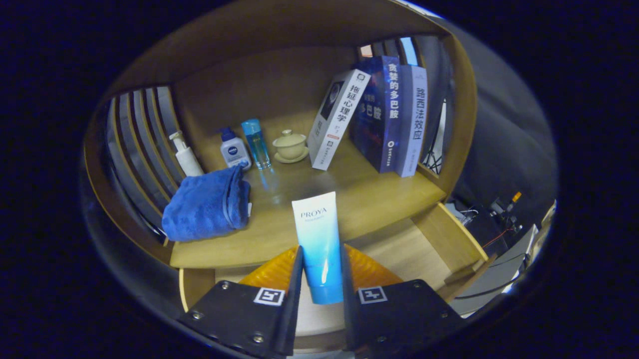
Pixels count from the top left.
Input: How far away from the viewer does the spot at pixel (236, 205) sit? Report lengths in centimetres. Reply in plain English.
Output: The spot at pixel (236, 205) is at a depth of 22.1 cm.
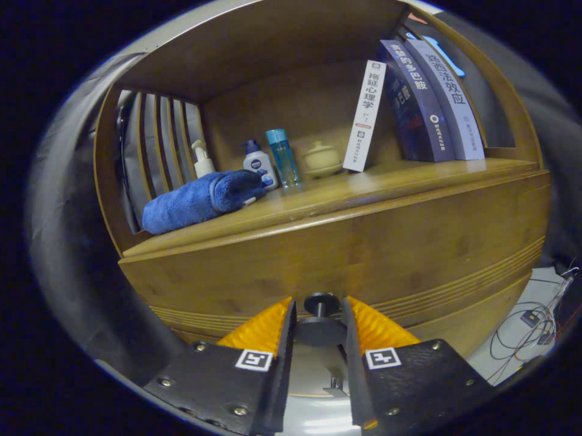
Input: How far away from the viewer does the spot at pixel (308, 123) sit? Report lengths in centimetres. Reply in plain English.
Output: The spot at pixel (308, 123) is at a depth of 43.8 cm.
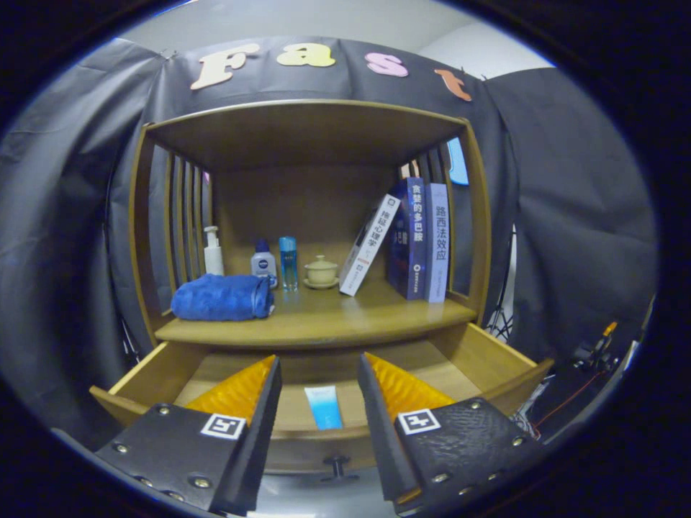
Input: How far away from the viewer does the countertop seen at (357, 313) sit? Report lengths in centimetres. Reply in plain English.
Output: The countertop seen at (357, 313) is at a depth of 38.8 cm.
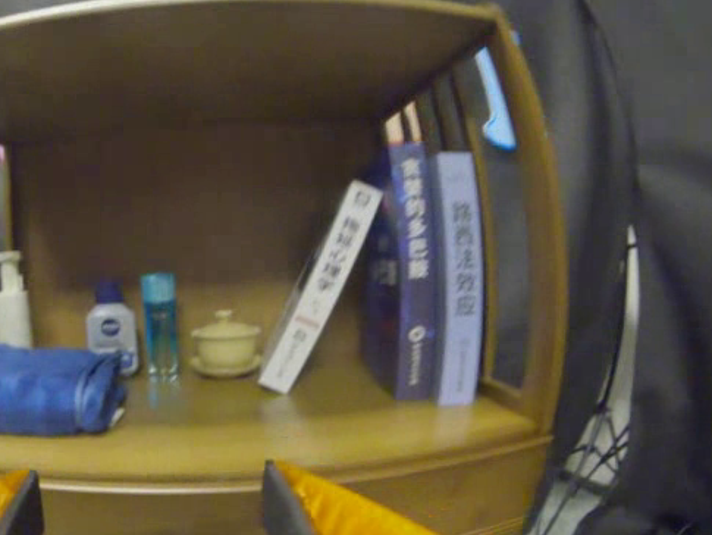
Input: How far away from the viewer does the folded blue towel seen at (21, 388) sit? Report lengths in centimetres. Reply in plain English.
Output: The folded blue towel seen at (21, 388) is at a depth of 29.8 cm.
